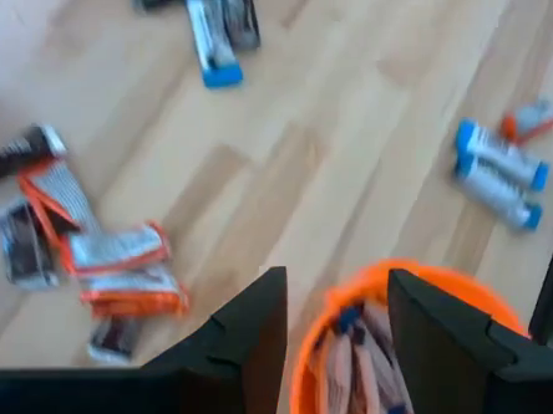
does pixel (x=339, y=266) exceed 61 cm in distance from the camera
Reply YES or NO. NO
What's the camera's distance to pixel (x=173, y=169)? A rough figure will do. 34 cm from the camera.
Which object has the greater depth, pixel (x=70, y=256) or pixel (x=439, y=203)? That would be pixel (x=439, y=203).
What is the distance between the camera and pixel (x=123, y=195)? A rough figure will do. It's 33 cm away.
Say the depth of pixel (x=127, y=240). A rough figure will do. I'd estimate 30 cm.
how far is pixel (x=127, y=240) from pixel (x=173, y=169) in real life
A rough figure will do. ~7 cm
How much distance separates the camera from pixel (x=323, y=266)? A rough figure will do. Its depth is about 33 cm.
